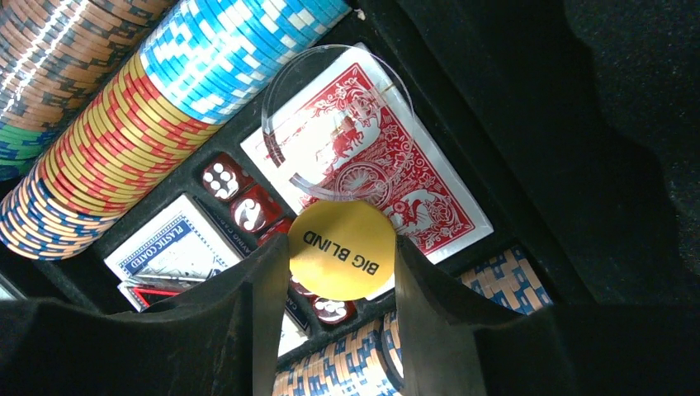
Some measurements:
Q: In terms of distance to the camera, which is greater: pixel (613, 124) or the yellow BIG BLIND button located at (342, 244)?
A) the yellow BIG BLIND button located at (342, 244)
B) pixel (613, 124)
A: A) the yellow BIG BLIND button located at (342, 244)
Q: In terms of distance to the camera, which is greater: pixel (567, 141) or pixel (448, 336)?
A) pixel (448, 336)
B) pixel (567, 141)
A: B) pixel (567, 141)
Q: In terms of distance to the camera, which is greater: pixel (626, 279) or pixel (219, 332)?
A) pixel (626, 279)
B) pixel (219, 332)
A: A) pixel (626, 279)
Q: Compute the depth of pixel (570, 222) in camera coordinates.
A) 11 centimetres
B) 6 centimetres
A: A) 11 centimetres
